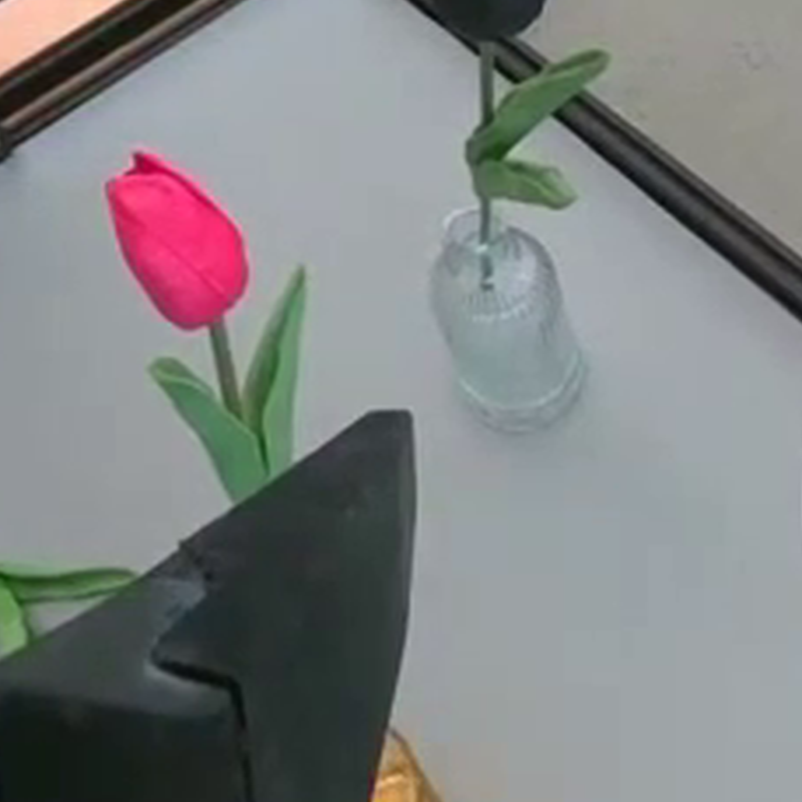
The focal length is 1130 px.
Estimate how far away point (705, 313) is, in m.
0.59
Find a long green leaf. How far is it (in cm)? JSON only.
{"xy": [222, 439], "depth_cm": 30.2}
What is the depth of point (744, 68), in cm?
186.6
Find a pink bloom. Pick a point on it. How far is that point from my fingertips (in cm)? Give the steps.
Where the fingertips would meet: pixel (622, 453), depth ≈ 10.9 cm
Pink bloom: pixel (176, 232), depth ≈ 27.4 cm
Forward = object depth - fingertip depth = 27.4 - 10.9 = 16.5 cm
Right of the fingertips ≈ -9.2 cm
Down from the fingertips ≈ -2.5 cm
Distance = sqrt(forward^2 + right^2 + down^2) = sqrt(16.5^2 + (-9.2)^2 + (-2.5)^2) = 19.1 cm
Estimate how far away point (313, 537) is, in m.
0.08
